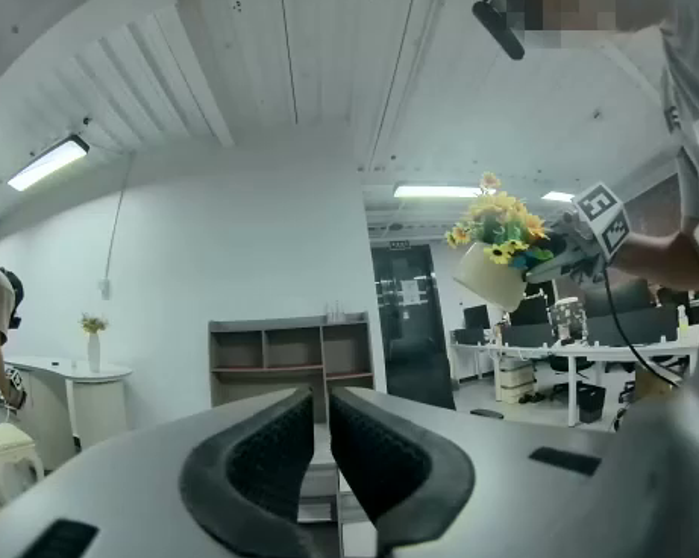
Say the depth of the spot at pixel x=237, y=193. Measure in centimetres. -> approx. 65.7cm
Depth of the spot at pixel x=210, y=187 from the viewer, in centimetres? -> approx. 64.9cm
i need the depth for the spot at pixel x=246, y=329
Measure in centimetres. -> approx. 61.0cm
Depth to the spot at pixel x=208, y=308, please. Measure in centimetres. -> approx. 61.2cm
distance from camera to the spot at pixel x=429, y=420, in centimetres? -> approx. 7.3cm
